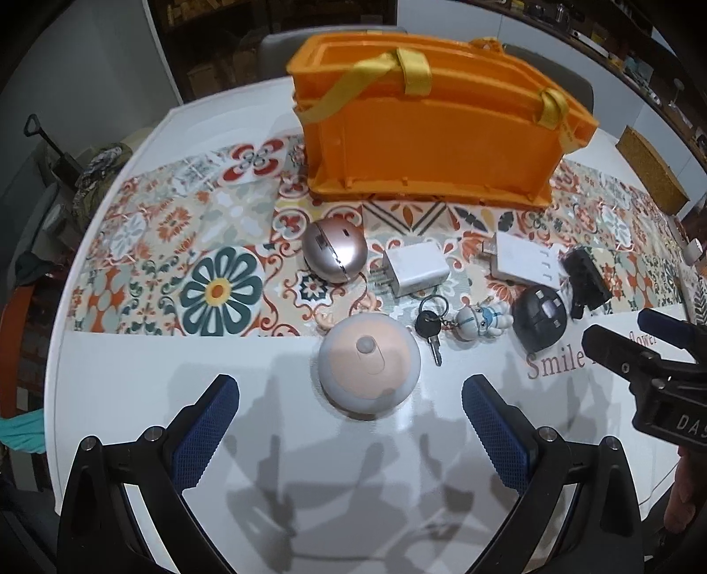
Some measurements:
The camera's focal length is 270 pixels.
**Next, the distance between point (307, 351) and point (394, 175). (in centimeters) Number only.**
19.1

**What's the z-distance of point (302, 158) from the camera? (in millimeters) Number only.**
309

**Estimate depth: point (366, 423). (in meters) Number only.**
0.188

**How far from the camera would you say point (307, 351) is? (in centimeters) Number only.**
21.1

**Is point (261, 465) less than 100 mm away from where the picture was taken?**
no

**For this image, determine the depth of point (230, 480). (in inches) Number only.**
6.6

